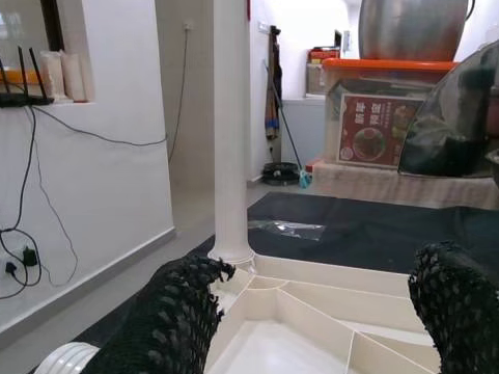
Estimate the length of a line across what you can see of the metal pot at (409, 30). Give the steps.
Real size ≈ 25.3 cm
Edges: (359, 30), (462, 30)
Size in the image = 462 - 359 = 103 px
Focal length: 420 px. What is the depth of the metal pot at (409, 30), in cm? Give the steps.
Distance = focal length * real size / size in the image = 420 * 25.3 / 103 = 103.2 cm
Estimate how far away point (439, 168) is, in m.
1.04
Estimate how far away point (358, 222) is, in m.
0.68
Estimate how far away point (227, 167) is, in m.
0.40
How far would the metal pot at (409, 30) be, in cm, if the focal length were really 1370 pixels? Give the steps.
Distance = focal length * real size / size in the image = 1370 * 25.3 / 103 = 336.5 cm
